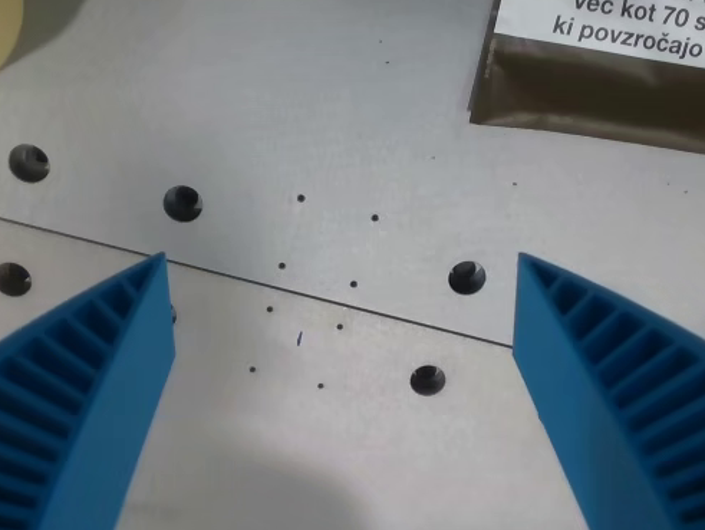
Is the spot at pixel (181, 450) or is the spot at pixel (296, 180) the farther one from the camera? The spot at pixel (181, 450).
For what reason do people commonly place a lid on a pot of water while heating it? A lid retains heat and steam, so the water comes to the boil more quickly.
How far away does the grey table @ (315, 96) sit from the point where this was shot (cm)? 38.3 centimeters.
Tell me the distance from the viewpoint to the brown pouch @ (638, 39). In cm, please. 36.9 centimeters.
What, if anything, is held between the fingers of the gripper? Nothing at all.
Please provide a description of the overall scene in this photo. The photo looks onto a pale grey surface with a thin dark seam running across it and a number of round holes of differing sizes. Two blue, ribbed fingers extend inward from the left and right edges. Part of a brown packet with a white printed label is visible at the top right, and a small part of a yellowish object appears at the top left.
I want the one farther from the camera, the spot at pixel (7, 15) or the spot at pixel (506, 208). The spot at pixel (506, 208).
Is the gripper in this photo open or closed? The gripper is open, with a wide gap between its two fingers.
